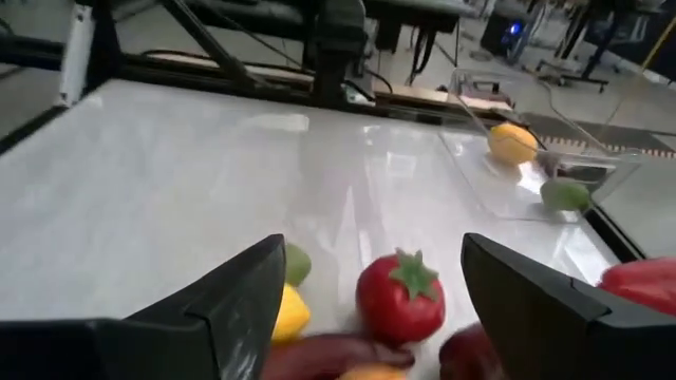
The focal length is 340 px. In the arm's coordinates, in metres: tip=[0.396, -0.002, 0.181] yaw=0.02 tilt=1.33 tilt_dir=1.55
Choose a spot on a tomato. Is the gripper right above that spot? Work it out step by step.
Tomato: pixel (399, 298)
Going straight down, the gripper lands: below the image
Gap right in the image ≈ 0.053 m
Gap up in the image ≈ 0.084 m
Image right, in the arm's axes = (cos(yaw), sin(yaw)) = (cos(0.02), sin(0.02)) = (1.000, 0.020)
Image up, in the arm's axes = (-sin(yaw), cos(yaw)) = (-0.020, 1.000)
Move = gap right · image right + gap up · image up = 0.053 · (1.000, 0.020) + 0.084 · (-0.020, 1.000) = (0.051, 0.085) m
Goal = tip + move = (0.396, -0.002) + (0.051, 0.085) = (0.447, 0.083) m
Distance to move = √(0.051² + 0.085²) = 0.099 m
Lined up (within 0.02 m)? 0.099 ≥ 0.02, so no
